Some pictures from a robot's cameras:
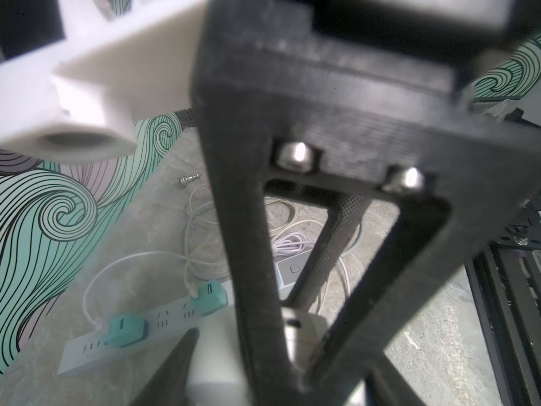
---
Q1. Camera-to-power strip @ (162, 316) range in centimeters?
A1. 35.3 cm or so.

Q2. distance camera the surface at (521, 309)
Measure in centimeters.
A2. Roughly 28.7 cm from the viewpoint.

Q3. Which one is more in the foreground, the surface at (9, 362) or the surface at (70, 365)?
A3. The surface at (70, 365) is nearer the lens.

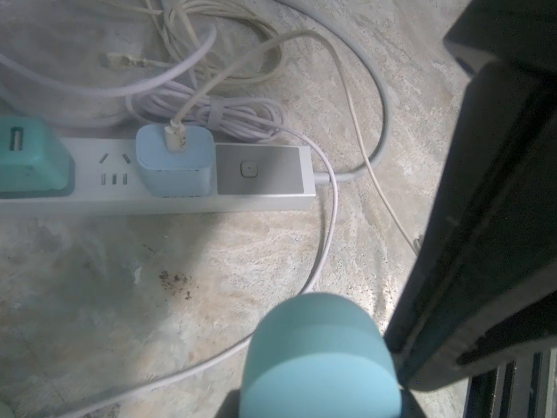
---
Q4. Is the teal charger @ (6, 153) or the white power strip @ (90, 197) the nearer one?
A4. the teal charger

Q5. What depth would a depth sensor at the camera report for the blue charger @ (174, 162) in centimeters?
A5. The depth is 19.9 cm.

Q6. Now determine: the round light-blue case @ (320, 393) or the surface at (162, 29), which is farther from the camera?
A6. The surface at (162, 29) is further away.

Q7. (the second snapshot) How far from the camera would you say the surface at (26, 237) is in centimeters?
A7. The camera is 24.1 cm from the surface at (26, 237).

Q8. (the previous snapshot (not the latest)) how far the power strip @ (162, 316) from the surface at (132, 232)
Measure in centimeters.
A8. Just about 25.1 cm.

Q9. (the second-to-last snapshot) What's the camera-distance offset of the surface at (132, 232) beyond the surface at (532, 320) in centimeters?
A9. 24.8 cm behind.

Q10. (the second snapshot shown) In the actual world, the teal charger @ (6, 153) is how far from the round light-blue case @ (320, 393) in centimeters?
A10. Somewhere around 19.3 cm.

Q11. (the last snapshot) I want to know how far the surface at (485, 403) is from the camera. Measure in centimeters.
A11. The camera is 25.3 cm from the surface at (485, 403).

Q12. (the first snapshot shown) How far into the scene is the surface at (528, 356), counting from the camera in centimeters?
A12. 26.0 cm.

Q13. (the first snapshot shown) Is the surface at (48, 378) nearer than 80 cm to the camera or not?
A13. Yes

